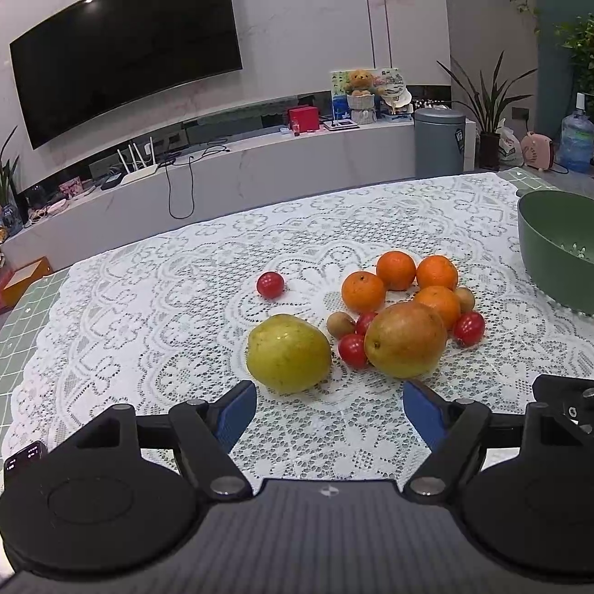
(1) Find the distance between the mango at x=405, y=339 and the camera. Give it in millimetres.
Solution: 252 millimetres
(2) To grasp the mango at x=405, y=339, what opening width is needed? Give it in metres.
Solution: 0.064 metres
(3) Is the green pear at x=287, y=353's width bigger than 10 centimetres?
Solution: no
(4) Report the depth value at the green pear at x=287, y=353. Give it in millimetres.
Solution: 258 millimetres
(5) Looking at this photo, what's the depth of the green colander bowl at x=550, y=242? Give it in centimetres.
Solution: 28.2 centimetres
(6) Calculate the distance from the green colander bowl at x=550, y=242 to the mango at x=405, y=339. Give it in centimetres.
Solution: 18.6 centimetres
